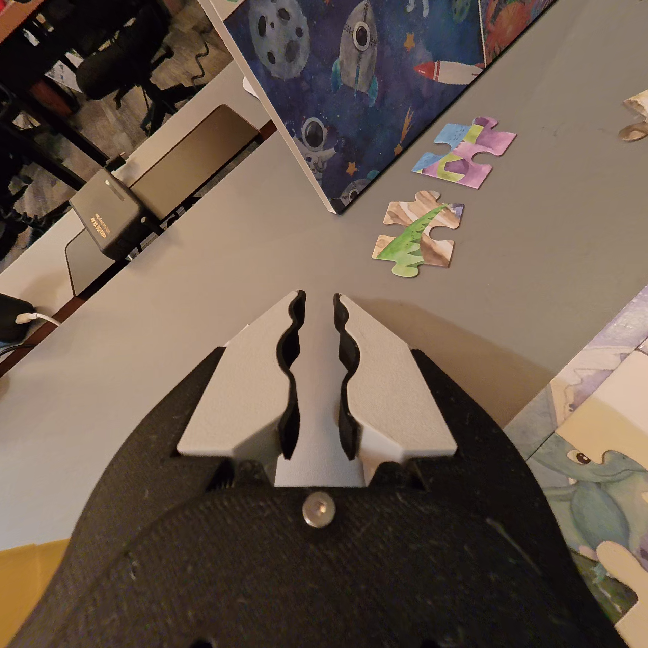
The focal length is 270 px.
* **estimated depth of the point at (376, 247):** 7.1 in
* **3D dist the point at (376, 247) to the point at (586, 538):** 6.6 in
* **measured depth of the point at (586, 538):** 4.1 in
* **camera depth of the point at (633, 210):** 5.4 in
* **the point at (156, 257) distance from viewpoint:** 10.2 in
